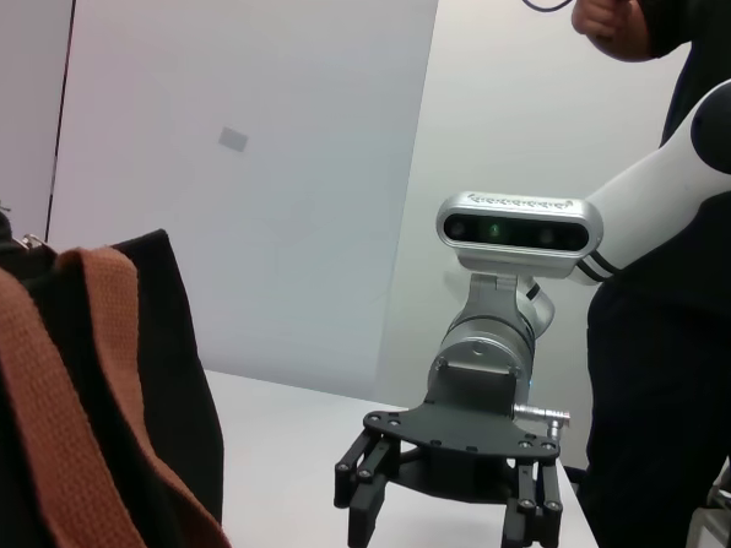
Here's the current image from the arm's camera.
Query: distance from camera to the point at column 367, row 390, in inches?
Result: I'd estimate 33.2 in.
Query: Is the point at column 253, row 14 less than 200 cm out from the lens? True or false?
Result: true
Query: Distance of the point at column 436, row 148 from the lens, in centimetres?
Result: It's 195.0 cm away.
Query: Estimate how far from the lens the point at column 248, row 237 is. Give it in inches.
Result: Its depth is about 32.7 in.
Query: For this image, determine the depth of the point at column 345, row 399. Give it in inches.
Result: The depth is 32.6 in.
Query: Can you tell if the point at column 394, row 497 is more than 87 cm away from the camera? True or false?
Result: false
